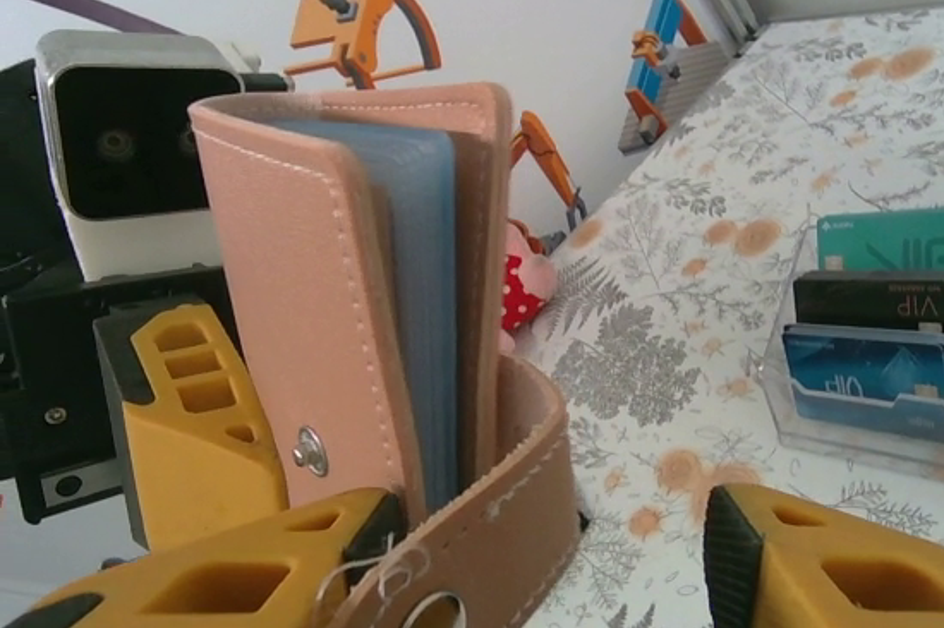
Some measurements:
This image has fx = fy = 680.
[request] Want the holder at 929,436 farther from the image centre? Push it from which side, right or left?
[reply] Left
[request] Would tapping the holder at 929,436 from the right move it closer to the middle of the image?
[reply] Yes
